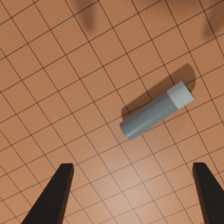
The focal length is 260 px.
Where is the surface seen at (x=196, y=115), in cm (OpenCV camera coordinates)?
(5.7, 0.2, 17.5)

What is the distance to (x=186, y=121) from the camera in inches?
6.97

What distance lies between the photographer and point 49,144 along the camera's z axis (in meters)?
0.20

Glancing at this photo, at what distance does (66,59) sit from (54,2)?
1.37 inches

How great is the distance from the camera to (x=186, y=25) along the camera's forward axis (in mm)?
158

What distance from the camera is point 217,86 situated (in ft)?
0.55

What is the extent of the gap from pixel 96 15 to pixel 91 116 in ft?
0.22

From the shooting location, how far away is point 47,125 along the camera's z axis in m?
0.19

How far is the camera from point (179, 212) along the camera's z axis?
200 millimetres

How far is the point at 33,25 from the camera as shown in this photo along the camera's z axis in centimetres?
17.1

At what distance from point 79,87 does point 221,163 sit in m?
0.11

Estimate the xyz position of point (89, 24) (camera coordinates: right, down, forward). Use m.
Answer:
(-0.014, -0.054, 0.166)

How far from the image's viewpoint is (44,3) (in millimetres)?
166

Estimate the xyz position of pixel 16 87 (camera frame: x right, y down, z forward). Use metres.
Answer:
(-0.064, -0.016, 0.186)

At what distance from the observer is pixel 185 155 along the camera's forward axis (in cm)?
18.5
